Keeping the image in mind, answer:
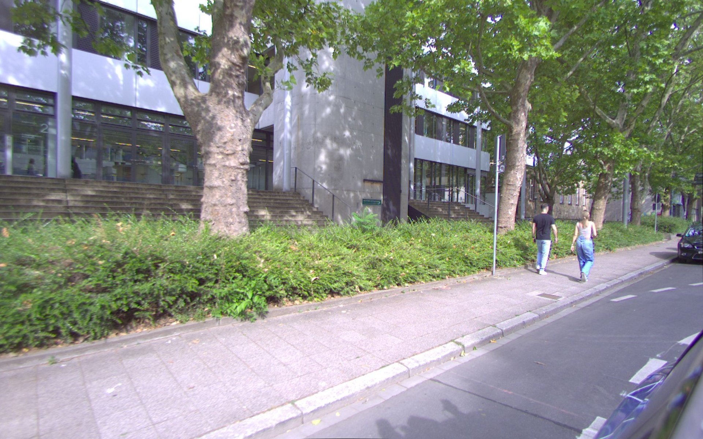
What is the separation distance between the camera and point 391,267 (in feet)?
21.5

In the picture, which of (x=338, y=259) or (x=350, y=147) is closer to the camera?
(x=338, y=259)

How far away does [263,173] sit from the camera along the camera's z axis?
2117 cm

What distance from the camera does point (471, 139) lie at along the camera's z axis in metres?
32.2

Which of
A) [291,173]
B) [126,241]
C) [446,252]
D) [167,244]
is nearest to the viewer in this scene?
[126,241]

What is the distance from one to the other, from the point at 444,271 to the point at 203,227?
481cm

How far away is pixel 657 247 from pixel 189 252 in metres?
22.0

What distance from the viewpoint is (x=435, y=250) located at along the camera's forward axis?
8.15 meters

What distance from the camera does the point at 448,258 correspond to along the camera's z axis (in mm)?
8205

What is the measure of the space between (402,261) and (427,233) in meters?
2.72

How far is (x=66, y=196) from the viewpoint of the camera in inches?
379

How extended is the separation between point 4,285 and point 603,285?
32.4 feet

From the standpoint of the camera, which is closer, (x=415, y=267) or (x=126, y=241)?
(x=126, y=241)

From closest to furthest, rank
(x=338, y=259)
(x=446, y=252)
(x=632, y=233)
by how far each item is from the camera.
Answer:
1. (x=338, y=259)
2. (x=446, y=252)
3. (x=632, y=233)

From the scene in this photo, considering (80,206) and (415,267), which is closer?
(415,267)

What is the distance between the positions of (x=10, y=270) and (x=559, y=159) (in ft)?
150

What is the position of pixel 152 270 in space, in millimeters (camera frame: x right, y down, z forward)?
(-2099, 578, 3923)

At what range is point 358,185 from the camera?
16.7 metres

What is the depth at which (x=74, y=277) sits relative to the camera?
364 centimetres

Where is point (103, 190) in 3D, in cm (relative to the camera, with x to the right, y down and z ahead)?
(-695, -67, 1037)

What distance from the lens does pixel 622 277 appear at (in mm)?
8973

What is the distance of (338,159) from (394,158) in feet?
12.2

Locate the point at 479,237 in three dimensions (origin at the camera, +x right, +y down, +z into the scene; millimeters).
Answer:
(3565, 567, 9747)
